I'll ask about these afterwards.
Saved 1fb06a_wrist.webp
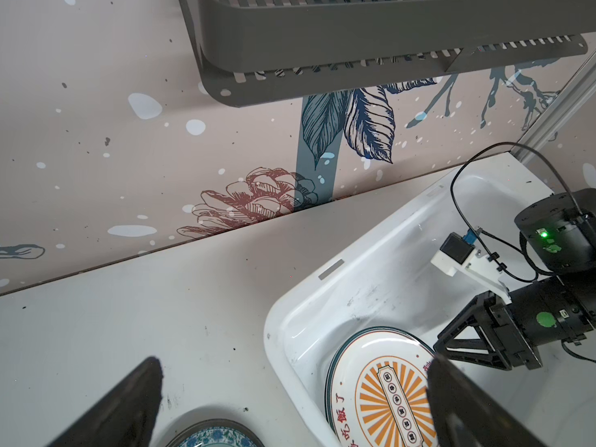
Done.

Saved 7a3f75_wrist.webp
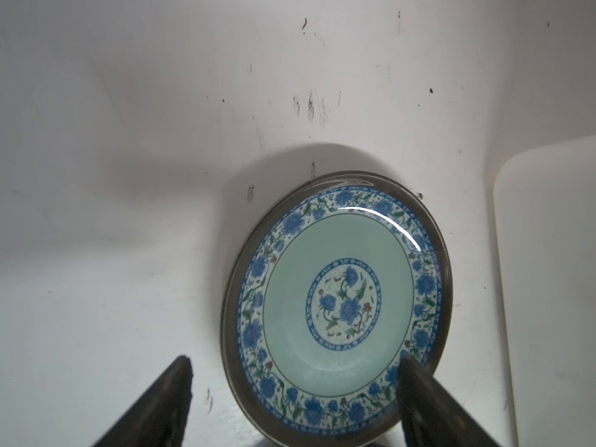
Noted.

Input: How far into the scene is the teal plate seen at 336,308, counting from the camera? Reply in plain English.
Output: That's 6.8 inches.
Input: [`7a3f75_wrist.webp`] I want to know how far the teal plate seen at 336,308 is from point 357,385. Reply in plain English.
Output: Close to 2.0 inches.
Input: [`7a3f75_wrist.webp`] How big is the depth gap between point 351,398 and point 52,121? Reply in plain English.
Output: Approximately 2.4 inches.
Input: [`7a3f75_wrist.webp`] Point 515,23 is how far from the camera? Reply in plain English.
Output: I'd estimate 8.6 inches.
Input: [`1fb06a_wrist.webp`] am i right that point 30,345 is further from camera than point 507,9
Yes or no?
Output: Yes
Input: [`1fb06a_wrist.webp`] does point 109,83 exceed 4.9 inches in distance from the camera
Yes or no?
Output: Yes
